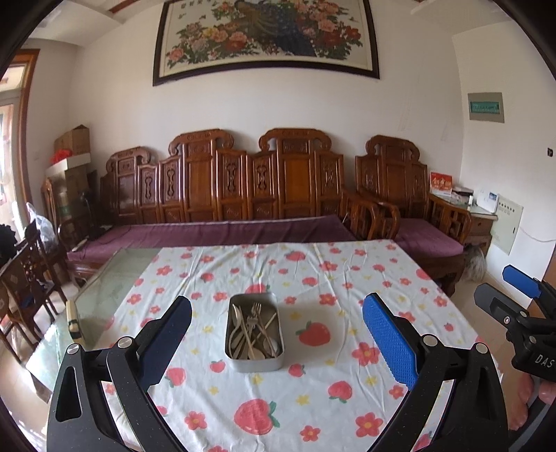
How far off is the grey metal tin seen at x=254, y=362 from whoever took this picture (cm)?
The depth is 36.7 cm.

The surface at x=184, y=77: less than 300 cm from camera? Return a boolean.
true

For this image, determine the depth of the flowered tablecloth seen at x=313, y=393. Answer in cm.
33.7 cm.

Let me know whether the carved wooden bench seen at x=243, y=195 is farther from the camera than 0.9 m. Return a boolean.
true

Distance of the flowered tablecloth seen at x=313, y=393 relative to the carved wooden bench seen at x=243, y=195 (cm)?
Around 134.5 cm.

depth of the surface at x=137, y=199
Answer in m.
Somewhere near 1.481 m.

